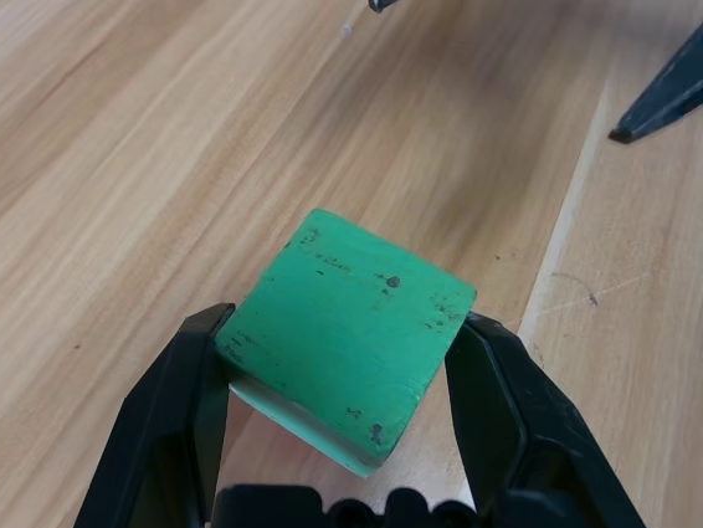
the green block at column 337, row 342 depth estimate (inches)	4
